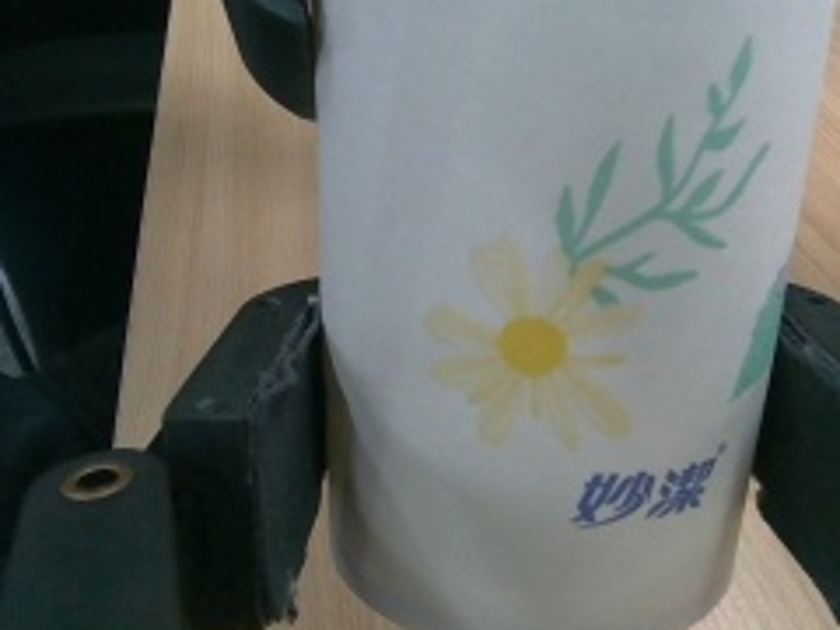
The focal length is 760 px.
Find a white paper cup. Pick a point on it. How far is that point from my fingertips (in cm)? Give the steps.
Where the fingertips would meet: at (524, 334), depth ≈ 11.2 cm
White paper cup: at (575, 19), depth ≈ 5.9 cm
Forward = object depth - fingertip depth = 5.9 - 11.2 = -5.3 cm
Right of the fingertips ≈ 0.0 cm
Down from the fingertips ≈ -2.8 cm
Distance = sqrt(forward^2 + right^2 + down^2) = sqrt((-5.3)^2 + 0.0^2 + (-2.8)^2) = 6.0 cm
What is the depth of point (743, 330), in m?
0.074
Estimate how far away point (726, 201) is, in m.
0.067
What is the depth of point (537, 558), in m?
0.075
